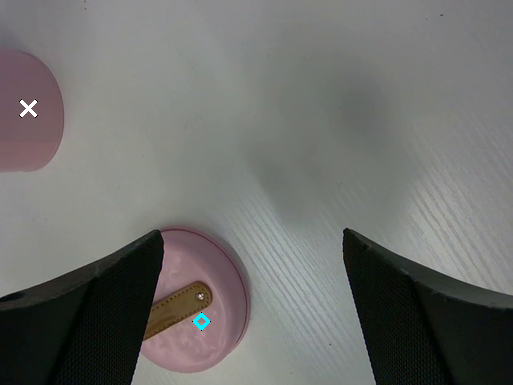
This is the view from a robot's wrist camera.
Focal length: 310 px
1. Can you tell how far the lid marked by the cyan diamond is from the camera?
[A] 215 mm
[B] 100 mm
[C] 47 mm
[A]
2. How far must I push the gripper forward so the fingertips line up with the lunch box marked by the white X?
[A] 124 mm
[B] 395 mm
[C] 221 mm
[A]
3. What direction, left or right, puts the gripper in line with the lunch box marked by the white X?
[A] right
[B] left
[B]
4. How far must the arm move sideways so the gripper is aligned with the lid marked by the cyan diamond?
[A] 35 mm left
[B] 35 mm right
[A]
